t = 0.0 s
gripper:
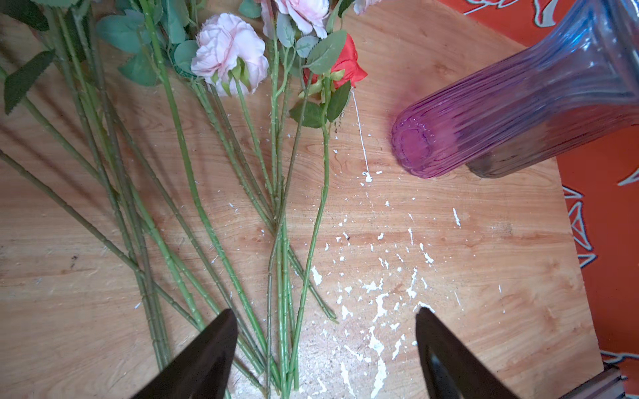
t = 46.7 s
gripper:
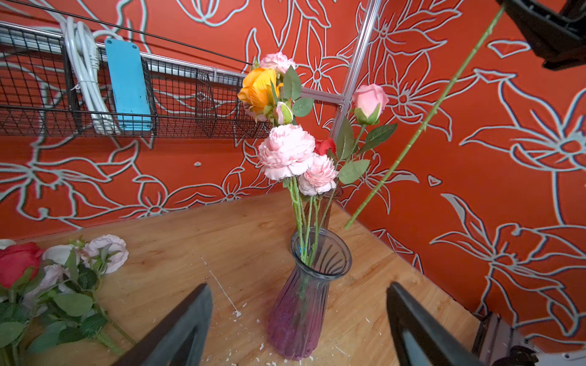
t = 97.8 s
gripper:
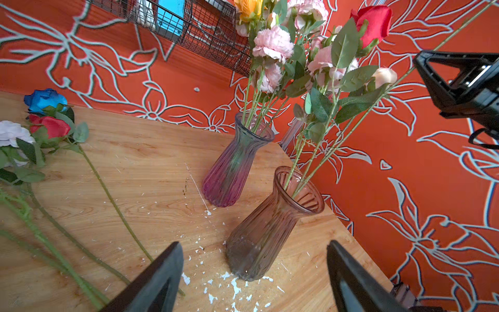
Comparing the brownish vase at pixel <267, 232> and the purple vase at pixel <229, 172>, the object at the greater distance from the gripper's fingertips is the purple vase.
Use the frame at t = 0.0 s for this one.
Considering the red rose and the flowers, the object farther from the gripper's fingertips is the red rose.
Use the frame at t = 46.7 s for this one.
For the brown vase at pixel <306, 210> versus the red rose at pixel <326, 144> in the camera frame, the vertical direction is down.
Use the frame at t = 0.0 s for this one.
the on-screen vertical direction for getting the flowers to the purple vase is down
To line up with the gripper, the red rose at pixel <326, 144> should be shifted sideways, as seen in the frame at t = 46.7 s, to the left.
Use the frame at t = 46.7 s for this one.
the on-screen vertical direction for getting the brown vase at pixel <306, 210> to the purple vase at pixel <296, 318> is down
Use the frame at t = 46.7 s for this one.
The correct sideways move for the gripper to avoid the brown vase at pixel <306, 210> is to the left.
